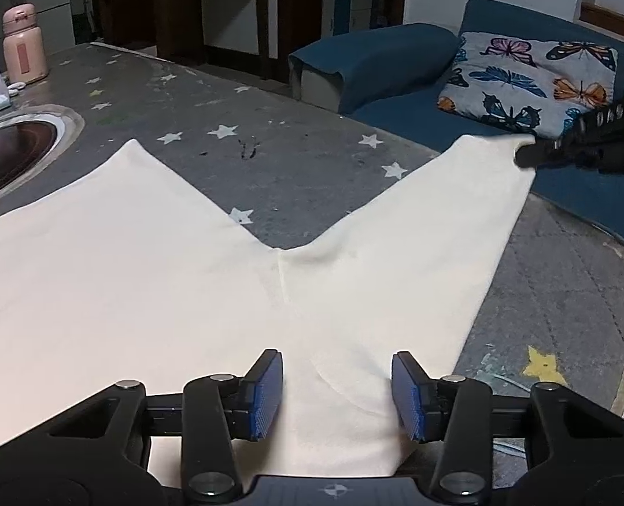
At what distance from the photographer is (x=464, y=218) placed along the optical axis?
0.274 meters

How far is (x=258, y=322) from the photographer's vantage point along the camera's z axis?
0.202 meters

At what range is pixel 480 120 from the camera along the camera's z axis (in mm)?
1218

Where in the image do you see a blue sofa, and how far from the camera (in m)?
(393, 64), 1.251 m

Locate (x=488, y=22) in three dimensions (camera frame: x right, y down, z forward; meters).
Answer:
(0.662, -0.891, 1.380)

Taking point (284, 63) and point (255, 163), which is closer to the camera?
point (255, 163)

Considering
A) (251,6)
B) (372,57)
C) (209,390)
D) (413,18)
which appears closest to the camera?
(209,390)

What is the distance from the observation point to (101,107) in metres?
0.475

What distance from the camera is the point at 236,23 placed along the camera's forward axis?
2.577 meters

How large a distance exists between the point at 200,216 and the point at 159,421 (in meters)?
0.192

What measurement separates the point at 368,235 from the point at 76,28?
4840mm

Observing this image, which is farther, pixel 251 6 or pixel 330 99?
pixel 251 6

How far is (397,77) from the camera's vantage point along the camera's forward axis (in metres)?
1.293

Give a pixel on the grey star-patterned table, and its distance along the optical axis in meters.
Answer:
(277, 151), 0.360 meters

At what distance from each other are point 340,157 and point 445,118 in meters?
1.012

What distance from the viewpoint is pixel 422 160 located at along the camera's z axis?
353 millimetres

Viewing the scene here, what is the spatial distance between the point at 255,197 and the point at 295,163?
5.7 cm

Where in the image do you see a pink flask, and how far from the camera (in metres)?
[24,47], 0.575 metres

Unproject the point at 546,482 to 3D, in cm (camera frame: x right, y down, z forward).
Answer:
(3.5, 3.5, 5.1)

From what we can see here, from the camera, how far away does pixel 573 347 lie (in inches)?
7.74
